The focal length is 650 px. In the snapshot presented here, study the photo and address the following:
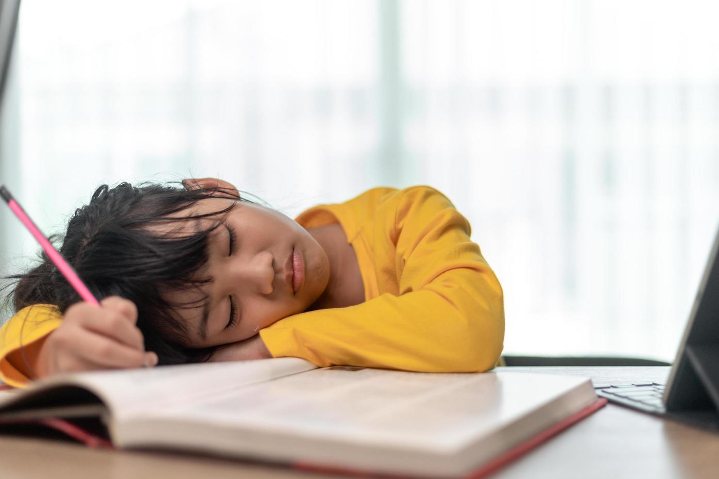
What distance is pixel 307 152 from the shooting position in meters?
2.29

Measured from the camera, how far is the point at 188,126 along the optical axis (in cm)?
233

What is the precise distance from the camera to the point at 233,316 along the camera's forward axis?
775mm

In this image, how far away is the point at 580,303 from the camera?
2226 mm

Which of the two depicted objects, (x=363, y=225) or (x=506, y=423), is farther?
(x=363, y=225)

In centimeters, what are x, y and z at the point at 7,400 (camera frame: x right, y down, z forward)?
(-22, 10, 41)

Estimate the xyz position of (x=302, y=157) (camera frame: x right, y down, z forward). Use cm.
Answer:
(-20, -29, 229)

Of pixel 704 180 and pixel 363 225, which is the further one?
pixel 704 180

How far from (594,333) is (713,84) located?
94 cm

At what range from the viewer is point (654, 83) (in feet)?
7.20

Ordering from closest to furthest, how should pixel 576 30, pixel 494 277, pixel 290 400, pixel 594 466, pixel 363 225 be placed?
pixel 594 466 → pixel 290 400 → pixel 494 277 → pixel 363 225 → pixel 576 30

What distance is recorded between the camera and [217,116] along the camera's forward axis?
91.6 inches

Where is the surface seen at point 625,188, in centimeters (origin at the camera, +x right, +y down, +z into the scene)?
(91, -18, 221)

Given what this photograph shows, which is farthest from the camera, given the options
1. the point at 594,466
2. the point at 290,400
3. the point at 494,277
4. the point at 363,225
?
the point at 363,225

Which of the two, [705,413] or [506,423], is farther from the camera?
[705,413]

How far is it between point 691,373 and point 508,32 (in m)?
1.93

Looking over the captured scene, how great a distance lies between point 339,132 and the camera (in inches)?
90.5

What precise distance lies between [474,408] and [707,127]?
2.17 m

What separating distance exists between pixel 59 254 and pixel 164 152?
6.10 ft

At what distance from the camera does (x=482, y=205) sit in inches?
88.4

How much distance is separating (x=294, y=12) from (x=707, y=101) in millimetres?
1453

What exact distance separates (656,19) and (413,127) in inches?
35.0

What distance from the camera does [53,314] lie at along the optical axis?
702 mm
